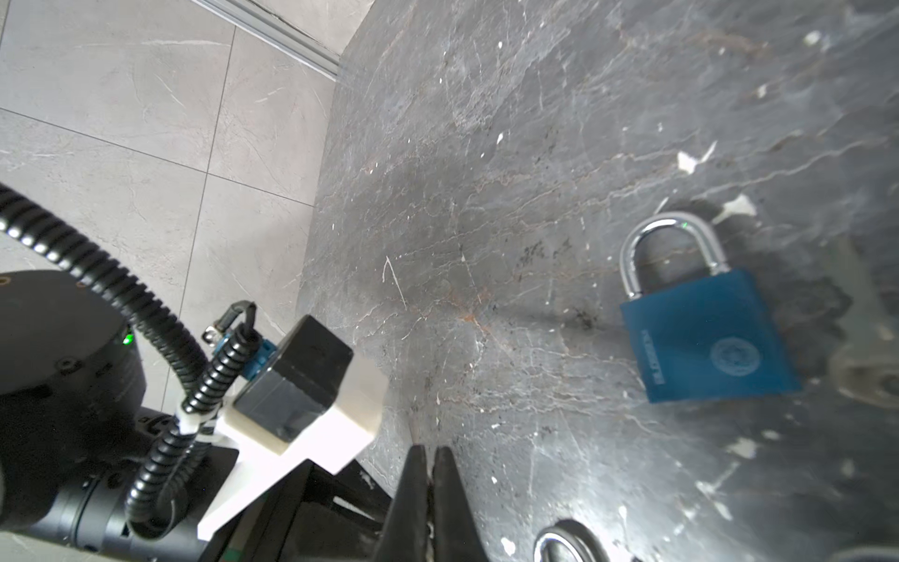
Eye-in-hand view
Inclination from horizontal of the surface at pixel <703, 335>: 4 deg
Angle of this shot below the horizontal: 38 deg
